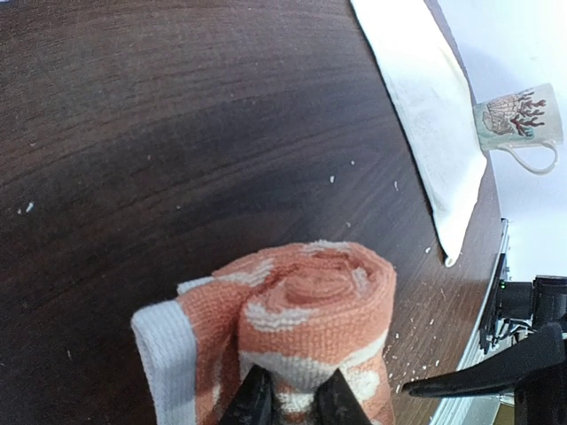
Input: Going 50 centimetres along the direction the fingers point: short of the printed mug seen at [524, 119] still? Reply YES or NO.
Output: NO
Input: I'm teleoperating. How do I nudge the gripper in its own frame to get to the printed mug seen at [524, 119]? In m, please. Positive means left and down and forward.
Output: (-0.319, -0.089, 0.279)
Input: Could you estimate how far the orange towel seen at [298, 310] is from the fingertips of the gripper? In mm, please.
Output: 37
